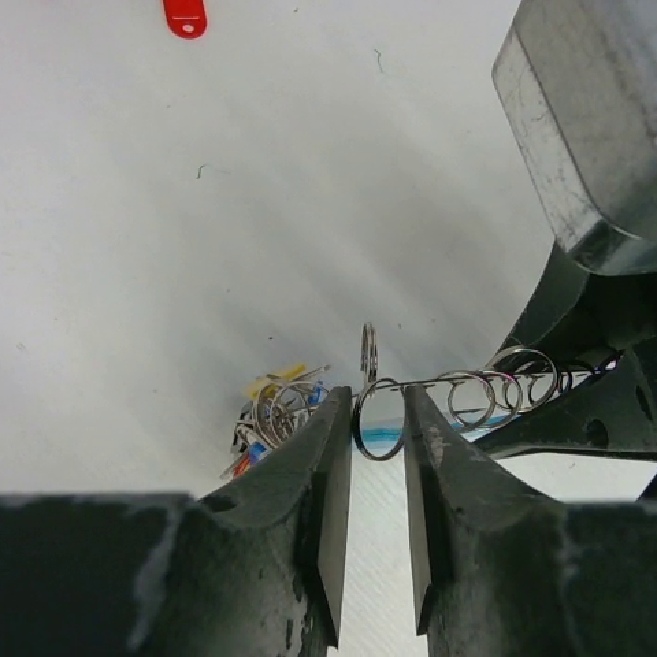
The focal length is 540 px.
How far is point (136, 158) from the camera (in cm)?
27.9
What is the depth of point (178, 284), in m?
0.271
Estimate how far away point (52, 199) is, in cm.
26.3
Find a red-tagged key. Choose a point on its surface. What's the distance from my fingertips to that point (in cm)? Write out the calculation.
Where the fingertips would meet: at (376, 396), depth ≈ 14.9 cm
Red-tagged key: at (182, 26), depth ≈ 30.1 cm
Forward = object depth − fingertip depth = 30.1 − 14.9 = 15.2 cm
Right of the fingertips ≈ -11.3 cm
Down from the fingertips ≈ -19.0 cm
Total distance = √(forward² + right² + down²) = √(15.2² + (-11.3)² + (-19.0)²) = 26.8 cm
